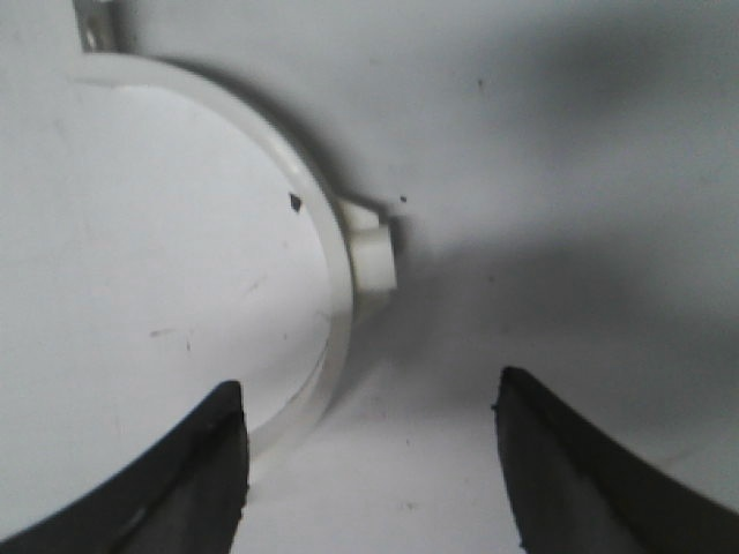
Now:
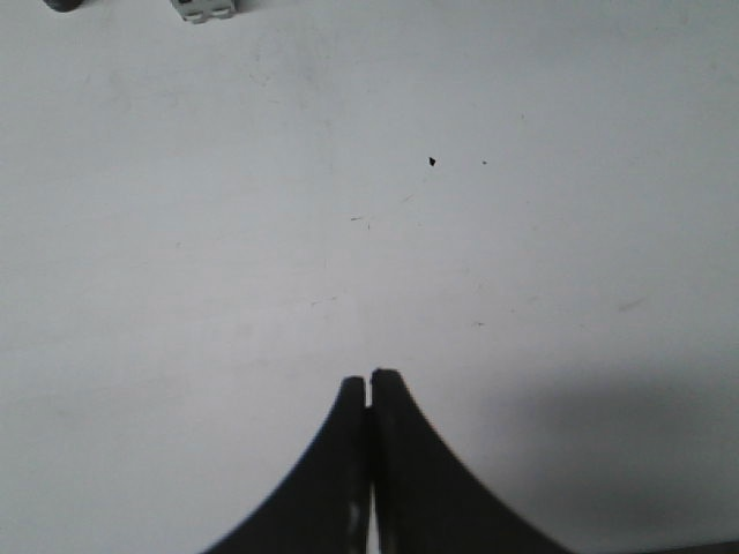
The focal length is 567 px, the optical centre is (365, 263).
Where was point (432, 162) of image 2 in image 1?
[296, 204]
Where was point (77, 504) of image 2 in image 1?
out of view
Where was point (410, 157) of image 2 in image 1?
[253, 198]
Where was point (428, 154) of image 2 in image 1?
[289, 188]
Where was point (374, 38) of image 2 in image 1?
out of view
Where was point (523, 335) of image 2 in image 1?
[483, 507]
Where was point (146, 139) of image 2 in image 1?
out of view
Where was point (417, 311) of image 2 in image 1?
[301, 482]
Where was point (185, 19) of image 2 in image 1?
out of view
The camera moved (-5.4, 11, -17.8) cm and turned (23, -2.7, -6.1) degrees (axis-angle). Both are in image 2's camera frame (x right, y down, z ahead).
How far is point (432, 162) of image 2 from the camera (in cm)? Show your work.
Match in image 1: (296, 204)
Lens distortion: small
Without the rotation = (296, 204) rotated by (-23, 2.7, 6.1) degrees = (316, 430)
Parallax in y = 430 - 162 = 268 px
Pixels from centre = 430 - 263 = 167 px
Depth = (focal length * move down - pixels from centre * move ahead) / parallax = (567 * 11 - 167 * (-17.8)) / 268 = (6237 - (-2972.6)) / 268 = 9209.6 / 268 = 34.4 cm
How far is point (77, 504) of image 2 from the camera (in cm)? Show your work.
Match in image 1: out of view, so can't triangulate
Depth by eye ~ 31.6 cm
